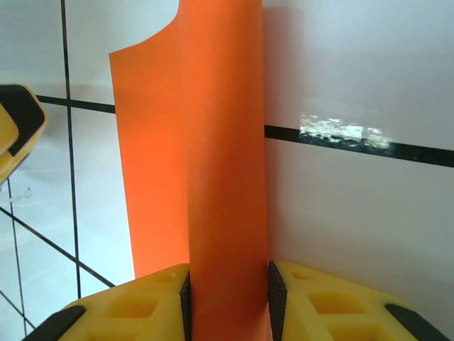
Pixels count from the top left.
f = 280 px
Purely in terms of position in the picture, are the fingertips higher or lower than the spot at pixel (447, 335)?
The fingertips are higher in the picture.
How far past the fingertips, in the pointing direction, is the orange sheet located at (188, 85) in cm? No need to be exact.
Around 1 centimeter to go.
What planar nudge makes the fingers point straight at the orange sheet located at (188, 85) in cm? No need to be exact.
Correction is 1 centimeter left and 6 centimeters up.
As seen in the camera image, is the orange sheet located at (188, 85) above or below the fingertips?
The orange sheet located at (188, 85) appears above the fingertips in the camera image.
